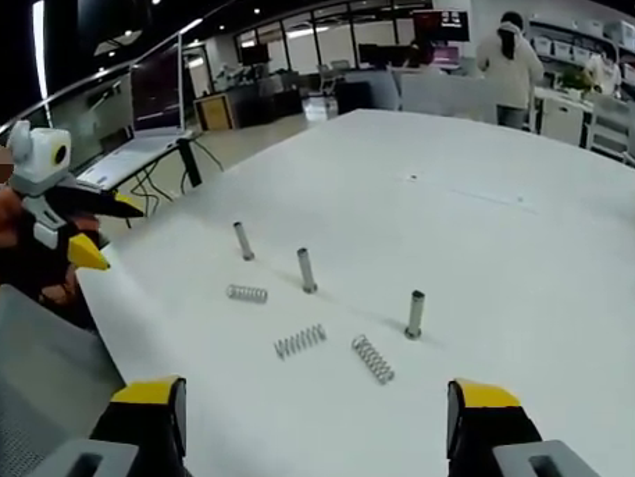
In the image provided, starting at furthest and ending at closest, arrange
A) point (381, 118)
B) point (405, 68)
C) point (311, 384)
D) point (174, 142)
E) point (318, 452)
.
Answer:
1. point (405, 68)
2. point (381, 118)
3. point (174, 142)
4. point (311, 384)
5. point (318, 452)

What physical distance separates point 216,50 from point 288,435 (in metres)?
6.833

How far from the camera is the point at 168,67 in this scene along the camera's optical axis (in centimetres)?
52.5

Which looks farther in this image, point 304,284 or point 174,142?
point 174,142

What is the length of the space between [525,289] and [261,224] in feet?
1.347

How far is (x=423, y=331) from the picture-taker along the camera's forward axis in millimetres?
274

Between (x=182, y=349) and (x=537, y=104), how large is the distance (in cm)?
299.8

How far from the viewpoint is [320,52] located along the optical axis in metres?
5.197

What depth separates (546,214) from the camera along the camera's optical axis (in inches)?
15.72

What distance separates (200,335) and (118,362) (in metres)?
0.123

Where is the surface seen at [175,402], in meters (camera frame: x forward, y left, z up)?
(0.070, 0.042, -0.048)

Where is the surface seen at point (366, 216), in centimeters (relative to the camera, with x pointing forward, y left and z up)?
(46.5, -7.8, 3.6)

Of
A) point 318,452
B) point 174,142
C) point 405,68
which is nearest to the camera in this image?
point 318,452

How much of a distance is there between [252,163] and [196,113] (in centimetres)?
537.1

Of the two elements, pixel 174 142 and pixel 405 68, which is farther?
pixel 405 68

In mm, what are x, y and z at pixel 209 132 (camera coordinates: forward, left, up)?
(5118, 2051, 2047)

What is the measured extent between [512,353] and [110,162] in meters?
0.880

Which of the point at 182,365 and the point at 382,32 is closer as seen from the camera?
the point at 182,365

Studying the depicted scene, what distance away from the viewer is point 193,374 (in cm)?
26.5

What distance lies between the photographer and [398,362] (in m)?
0.250

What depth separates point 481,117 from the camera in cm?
110.1

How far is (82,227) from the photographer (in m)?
0.278

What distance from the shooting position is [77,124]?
13.587ft
